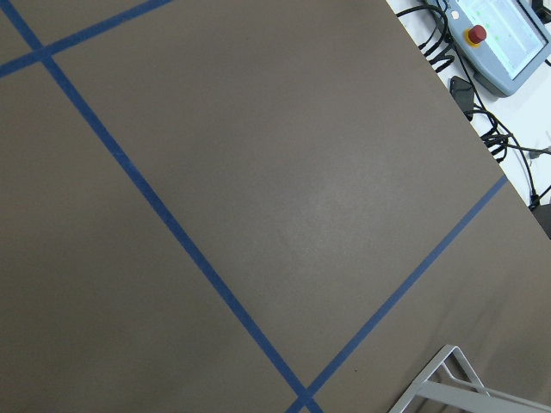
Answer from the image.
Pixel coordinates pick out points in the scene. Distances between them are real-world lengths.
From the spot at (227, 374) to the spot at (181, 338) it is 2.1 inches.
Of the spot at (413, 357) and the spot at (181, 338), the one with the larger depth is the spot at (413, 357).
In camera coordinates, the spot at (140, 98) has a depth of 14.7 inches.
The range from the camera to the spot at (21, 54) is 13.4 inches.
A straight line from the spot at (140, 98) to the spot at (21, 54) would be 4.0 inches long.
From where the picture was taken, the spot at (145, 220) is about 13.9 inches away.
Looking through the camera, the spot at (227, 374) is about 13.9 inches away.
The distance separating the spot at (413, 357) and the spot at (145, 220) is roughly 12.3 inches.
